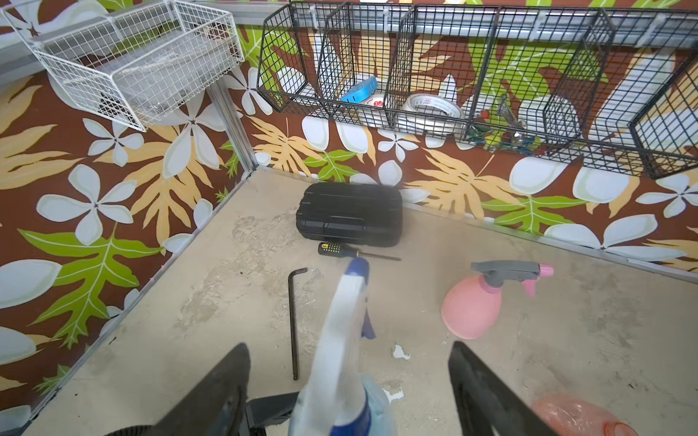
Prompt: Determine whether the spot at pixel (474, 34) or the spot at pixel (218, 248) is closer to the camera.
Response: spot at pixel (474, 34)

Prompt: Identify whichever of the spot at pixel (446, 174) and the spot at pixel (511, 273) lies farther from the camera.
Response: spot at pixel (446, 174)

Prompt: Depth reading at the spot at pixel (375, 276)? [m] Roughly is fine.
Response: 0.54

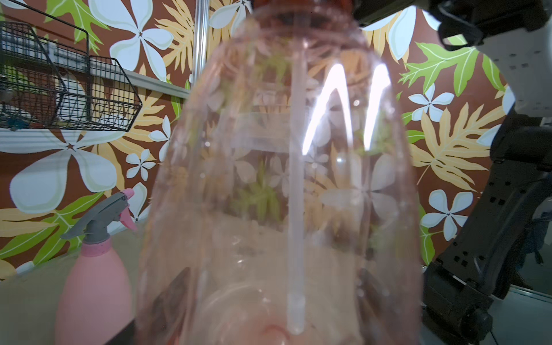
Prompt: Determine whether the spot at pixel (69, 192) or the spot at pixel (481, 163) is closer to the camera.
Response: spot at pixel (69, 192)

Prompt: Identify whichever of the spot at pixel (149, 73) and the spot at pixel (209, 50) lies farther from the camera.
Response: spot at pixel (209, 50)

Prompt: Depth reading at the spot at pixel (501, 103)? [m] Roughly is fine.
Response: 0.49

